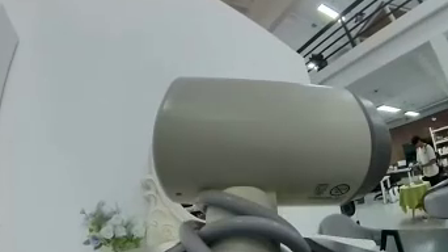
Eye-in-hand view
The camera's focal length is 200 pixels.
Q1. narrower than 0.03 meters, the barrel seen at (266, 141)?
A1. No

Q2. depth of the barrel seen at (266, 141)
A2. Approximately 3.7 inches

